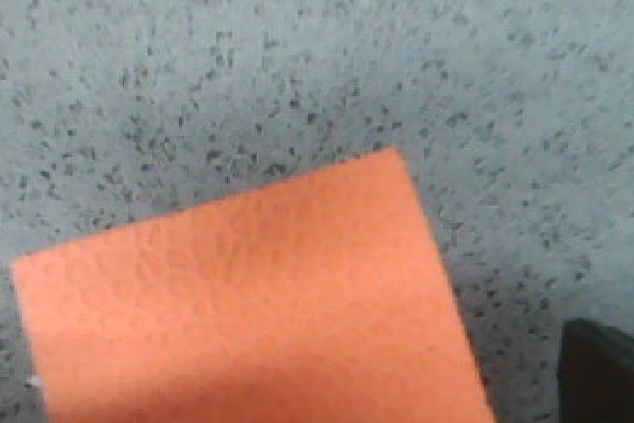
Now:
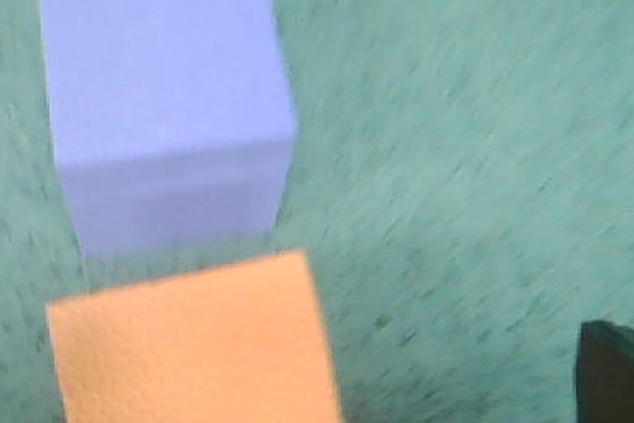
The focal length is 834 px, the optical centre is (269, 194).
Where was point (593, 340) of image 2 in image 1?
on the gripper
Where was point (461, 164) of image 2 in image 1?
out of view
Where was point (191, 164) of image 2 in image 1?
out of view
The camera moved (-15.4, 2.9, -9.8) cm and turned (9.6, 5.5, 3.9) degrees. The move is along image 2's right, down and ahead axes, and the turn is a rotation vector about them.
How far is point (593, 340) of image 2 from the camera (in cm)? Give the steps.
Same point in image 1: it moves with the camera, so can't triangulate
Depth by eye: about 10.2 cm
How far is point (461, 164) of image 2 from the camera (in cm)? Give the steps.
Same point in image 1: out of view, so can't triangulate
Depth by eye: about 28.0 cm
